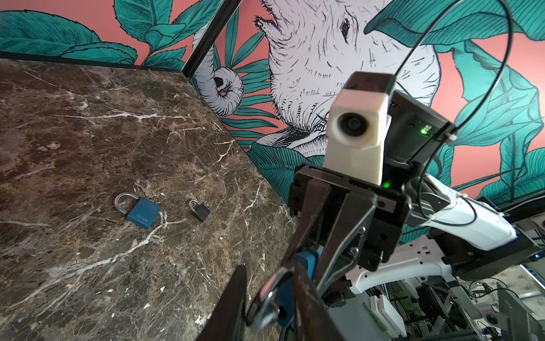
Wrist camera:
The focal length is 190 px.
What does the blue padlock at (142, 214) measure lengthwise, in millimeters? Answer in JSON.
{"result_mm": 75}
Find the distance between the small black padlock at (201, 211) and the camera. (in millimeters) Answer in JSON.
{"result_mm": 430}
